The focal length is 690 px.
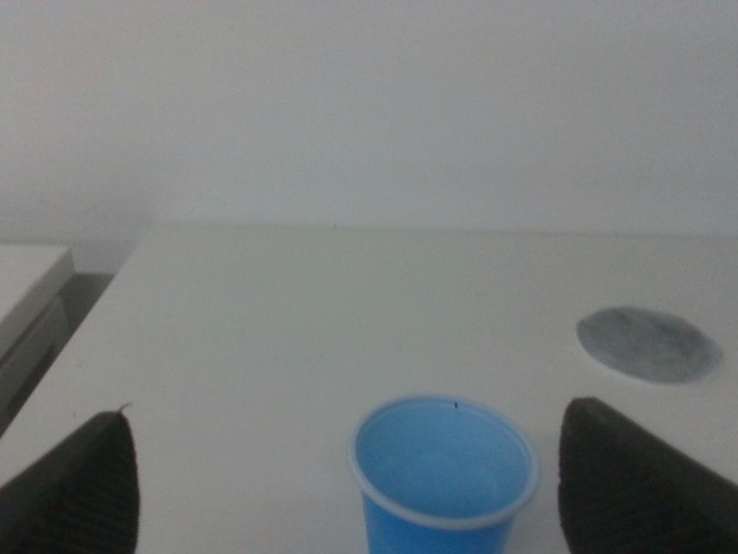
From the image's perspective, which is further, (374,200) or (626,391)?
(374,200)

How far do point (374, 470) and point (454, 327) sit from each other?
212 mm

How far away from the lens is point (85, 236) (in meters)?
0.656

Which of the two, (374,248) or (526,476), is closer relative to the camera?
(526,476)

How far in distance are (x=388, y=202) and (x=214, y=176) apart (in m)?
0.159

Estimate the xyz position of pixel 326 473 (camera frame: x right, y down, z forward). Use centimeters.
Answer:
(-2.2, 10.2, 36.2)

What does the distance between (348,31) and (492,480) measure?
394 mm

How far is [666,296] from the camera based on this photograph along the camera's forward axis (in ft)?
1.772

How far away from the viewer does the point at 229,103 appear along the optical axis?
591 mm

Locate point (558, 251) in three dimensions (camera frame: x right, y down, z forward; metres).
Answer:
(0.162, -0.022, 0.606)

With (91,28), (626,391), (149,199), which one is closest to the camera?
(626,391)

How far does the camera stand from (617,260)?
59.2cm

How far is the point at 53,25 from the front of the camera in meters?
0.562

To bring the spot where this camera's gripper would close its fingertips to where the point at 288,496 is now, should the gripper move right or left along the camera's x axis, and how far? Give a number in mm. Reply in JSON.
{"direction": "left", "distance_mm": 38}

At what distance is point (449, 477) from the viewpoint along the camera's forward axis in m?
0.306

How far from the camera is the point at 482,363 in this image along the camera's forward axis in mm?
453

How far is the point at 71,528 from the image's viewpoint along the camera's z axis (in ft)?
0.295

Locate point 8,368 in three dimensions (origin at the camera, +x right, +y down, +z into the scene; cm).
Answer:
(-26.3, 6.7, 49.8)

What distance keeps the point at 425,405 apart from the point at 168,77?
15.87 inches

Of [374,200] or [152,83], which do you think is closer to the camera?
[152,83]

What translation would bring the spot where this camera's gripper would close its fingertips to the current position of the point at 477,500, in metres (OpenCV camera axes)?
(0.048, 0.066, 0.180)

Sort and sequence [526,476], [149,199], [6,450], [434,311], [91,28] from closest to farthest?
[526,476] < [6,450] < [434,311] < [91,28] < [149,199]

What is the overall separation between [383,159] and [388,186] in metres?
0.027

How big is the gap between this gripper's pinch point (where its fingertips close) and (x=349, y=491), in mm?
247

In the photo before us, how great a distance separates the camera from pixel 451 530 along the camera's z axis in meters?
0.258

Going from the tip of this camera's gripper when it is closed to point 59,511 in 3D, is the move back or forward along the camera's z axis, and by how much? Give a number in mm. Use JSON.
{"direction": "back", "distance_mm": 32}

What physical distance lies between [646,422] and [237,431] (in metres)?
0.231
